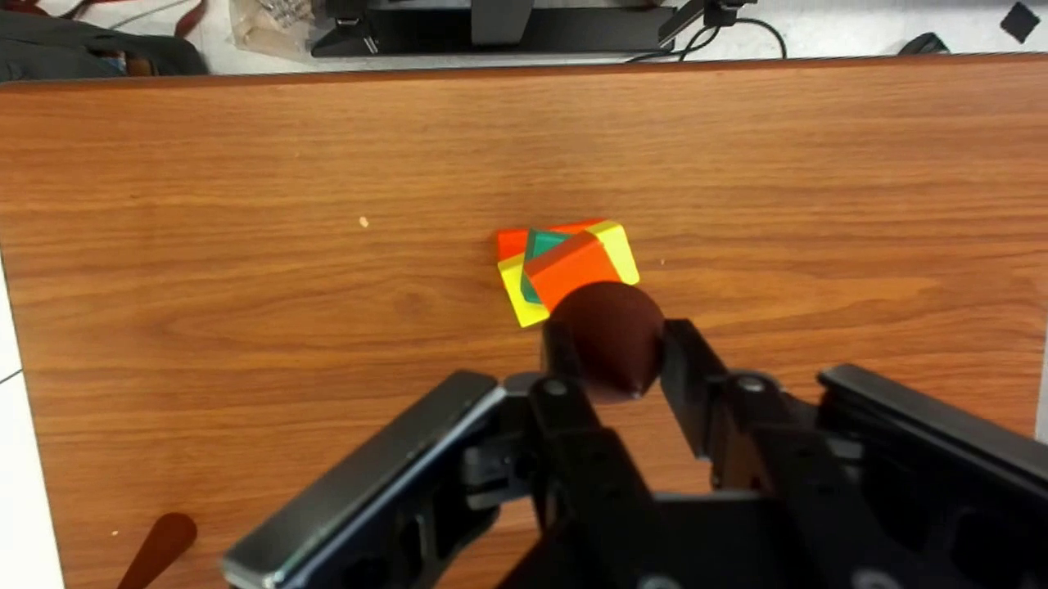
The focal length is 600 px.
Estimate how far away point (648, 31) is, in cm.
91.9
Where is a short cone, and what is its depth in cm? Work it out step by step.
Pixel: (615, 323)
Edge pixels: (583, 286), (648, 389)
Size in pixels = sqrt((648 - 583)**2 + (389 - 286)**2) = 122 px
Real size ~ 3.5 cm
Distance from the camera = focal length * real size / size in pixels = 600 * 3.5 / 122 = 17.2 cm
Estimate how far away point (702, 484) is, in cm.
36.2
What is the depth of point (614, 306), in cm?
17.3
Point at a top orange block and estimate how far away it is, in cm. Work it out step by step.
Pixel: (571, 269)
Edge pixels: (535, 290), (606, 253)
Size in pixels = sqrt((606 - 535)**2 + (290 - 253)**2) = 80 px
Real size ~ 3.0 cm
Distance from the camera = focal length * real size / size in pixels = 600 * 3.0 / 80 = 22.5 cm
